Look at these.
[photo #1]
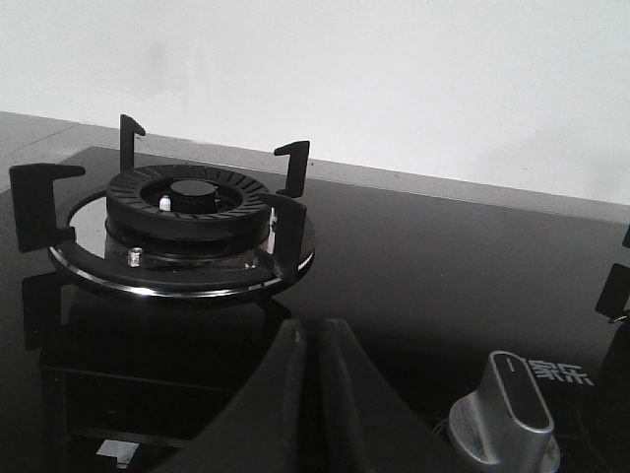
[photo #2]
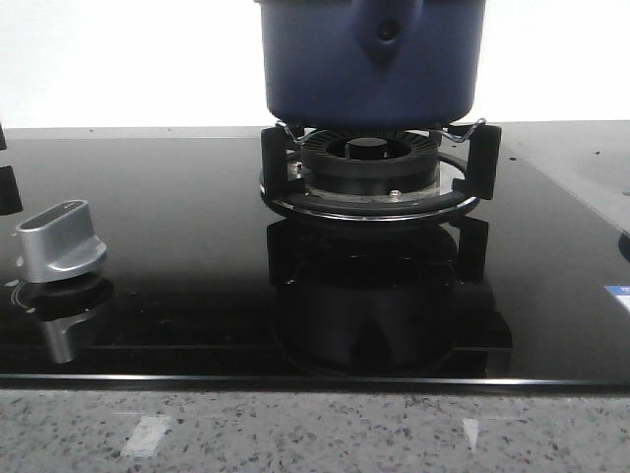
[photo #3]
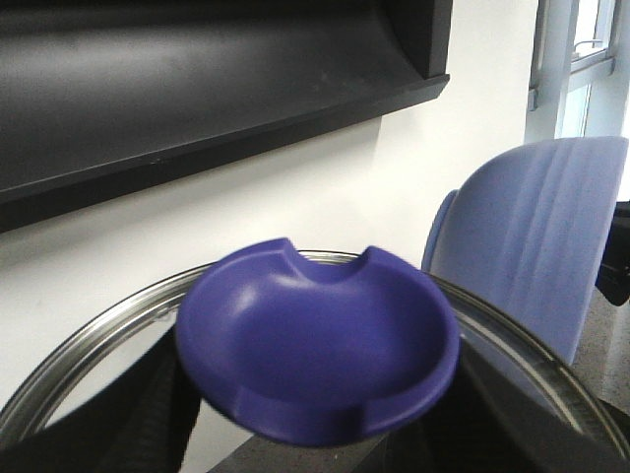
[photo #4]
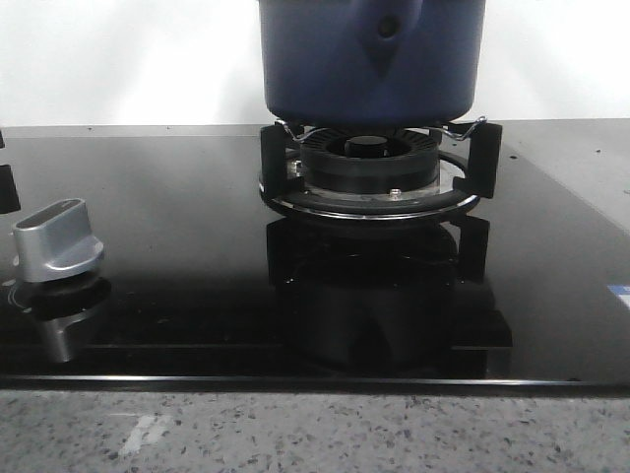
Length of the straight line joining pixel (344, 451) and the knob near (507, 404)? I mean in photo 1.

Close to 12.9 cm.

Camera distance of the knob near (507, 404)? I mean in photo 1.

Its depth is about 17.7 cm.

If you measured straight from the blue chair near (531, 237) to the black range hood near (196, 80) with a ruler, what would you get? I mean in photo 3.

About 21.7 cm, straight-line.

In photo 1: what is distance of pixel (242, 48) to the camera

I'd estimate 55.5 cm.

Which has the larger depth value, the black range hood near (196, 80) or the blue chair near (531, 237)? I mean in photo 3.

That's the black range hood.

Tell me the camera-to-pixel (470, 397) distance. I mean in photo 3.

Estimated at 9.8 cm.

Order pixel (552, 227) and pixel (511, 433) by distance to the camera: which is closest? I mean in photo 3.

Pixel (511, 433), by the look of it.

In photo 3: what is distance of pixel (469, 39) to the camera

It's roughly 61.8 cm from the lens.

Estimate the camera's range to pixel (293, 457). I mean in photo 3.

The camera is 46.1 cm from pixel (293, 457).

